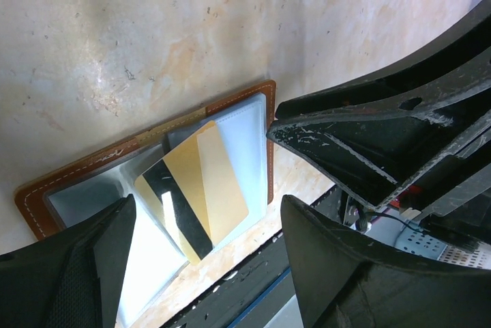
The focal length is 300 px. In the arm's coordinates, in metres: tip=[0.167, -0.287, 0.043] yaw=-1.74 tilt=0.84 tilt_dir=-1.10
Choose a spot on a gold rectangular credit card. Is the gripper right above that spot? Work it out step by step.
Gold rectangular credit card: pixel (188, 188)
Where the gripper would land: (182, 188)
Gap right in the image ≈ 0.004 m
Gap up in the image ≈ -0.001 m
Image right, in the arm's axes = (cos(yaw), sin(yaw)) = (cos(-1.74), sin(-1.74)) = (-0.168, -0.986)
Image up, in the arm's axes = (-sin(yaw), cos(yaw)) = (0.986, -0.168)
Move = gap right * image right + gap up * image up = 0.004 * (-0.168, -0.986) + (-0.001) * (0.986, -0.168) = (-0.002, -0.004) m
New position = tip + move = (0.167, -0.287) + (-0.002, -0.004) = (0.165, -0.291) m
Distance to move = sqrt((-0.002)^2 + (-0.004)^2) = 0.004 m
Lined up (within 0.02 m)? 0.004 < 0.02, so yes
